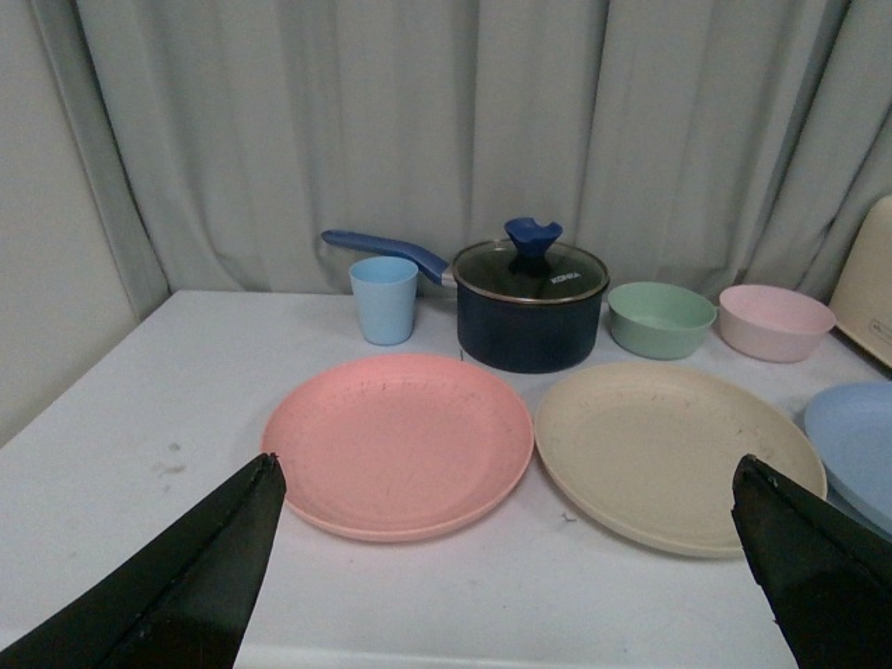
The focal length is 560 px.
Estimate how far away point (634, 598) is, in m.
0.362
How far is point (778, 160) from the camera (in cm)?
61.2
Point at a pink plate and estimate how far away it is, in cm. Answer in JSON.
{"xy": [400, 441], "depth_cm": 48.9}
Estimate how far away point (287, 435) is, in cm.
47.2
